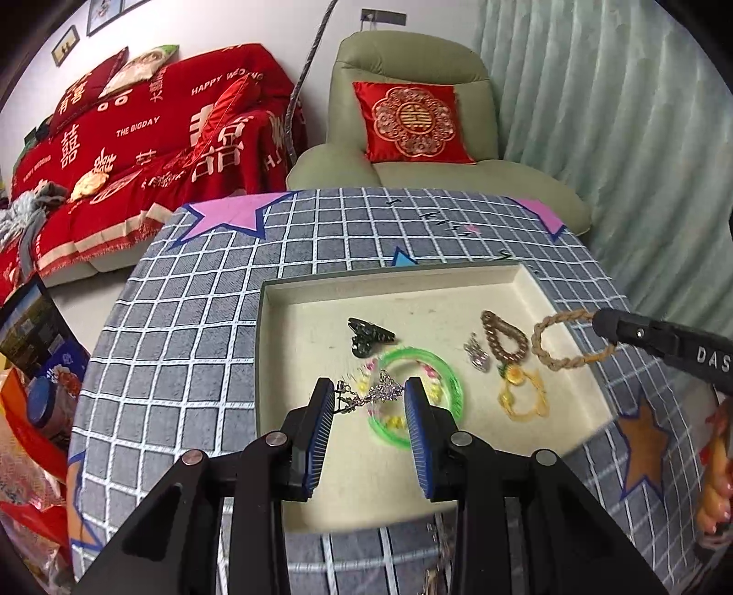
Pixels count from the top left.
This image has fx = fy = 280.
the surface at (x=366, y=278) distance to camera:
0.271 meters
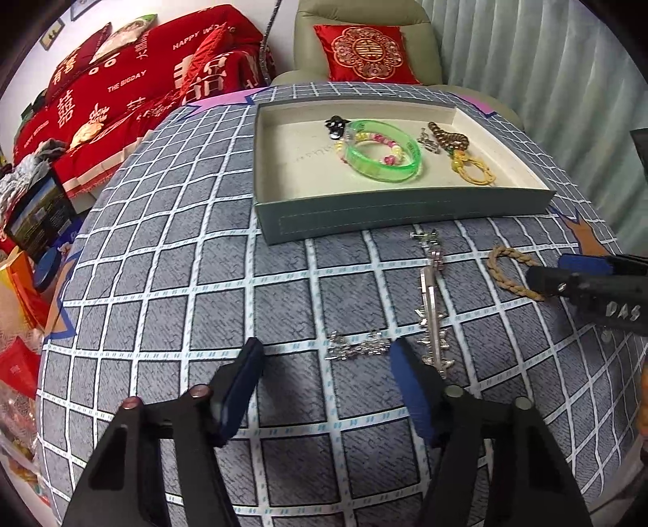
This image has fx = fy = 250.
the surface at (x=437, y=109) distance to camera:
0.281 meters
